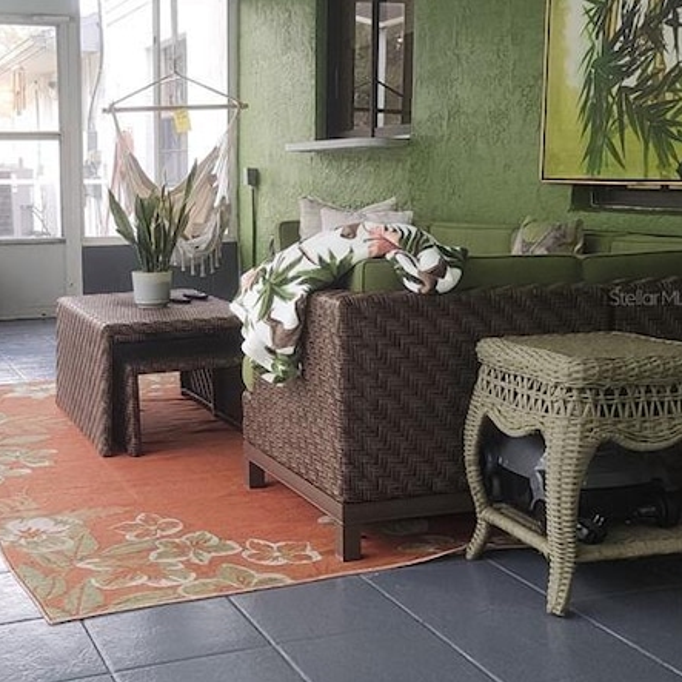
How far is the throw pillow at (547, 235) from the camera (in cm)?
365.8
